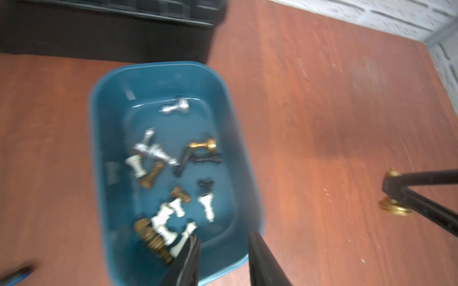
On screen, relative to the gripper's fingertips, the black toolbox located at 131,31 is higher.
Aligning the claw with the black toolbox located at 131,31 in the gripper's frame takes 125 mm to the left and 119 mm up.
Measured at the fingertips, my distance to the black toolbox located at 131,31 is 255 mm.
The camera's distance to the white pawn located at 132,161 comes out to 219 mm.
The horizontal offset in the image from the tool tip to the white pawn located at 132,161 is 128 mm to the left.
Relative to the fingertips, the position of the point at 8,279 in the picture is lower.
